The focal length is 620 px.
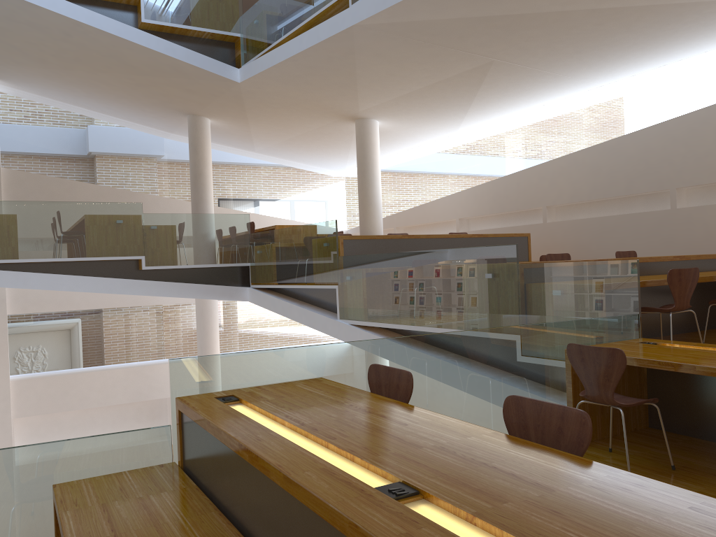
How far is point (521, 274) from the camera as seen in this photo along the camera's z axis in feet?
17.0

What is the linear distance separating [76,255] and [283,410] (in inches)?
274

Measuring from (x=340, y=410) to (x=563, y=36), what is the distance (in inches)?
244

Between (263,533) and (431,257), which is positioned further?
(431,257)

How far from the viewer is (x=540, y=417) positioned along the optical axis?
6.93 ft

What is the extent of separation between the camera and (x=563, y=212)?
9817mm

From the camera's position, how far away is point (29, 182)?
479 inches

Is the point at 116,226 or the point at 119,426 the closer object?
the point at 116,226

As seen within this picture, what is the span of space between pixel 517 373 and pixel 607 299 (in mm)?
1136

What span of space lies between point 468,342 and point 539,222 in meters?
7.09

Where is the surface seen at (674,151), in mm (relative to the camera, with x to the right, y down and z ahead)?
(4048, -1498, 7933)

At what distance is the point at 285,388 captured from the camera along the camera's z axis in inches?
118

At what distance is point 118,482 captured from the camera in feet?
8.78

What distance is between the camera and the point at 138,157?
13.4m

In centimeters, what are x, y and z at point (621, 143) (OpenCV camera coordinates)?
(366, -173, 860)

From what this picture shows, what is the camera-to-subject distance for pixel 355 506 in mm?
1482

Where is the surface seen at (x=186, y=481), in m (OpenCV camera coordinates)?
(-0.73, 0.91, 2.65)

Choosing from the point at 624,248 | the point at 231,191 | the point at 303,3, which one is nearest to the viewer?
the point at 303,3

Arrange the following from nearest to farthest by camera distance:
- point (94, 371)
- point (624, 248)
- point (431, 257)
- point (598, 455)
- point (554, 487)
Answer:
point (554, 487) < point (598, 455) < point (431, 257) < point (624, 248) < point (94, 371)

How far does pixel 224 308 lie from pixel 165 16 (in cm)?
692

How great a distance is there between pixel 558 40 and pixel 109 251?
6.47m

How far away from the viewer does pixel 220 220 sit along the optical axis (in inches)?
373

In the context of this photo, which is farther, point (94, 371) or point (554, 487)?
point (94, 371)
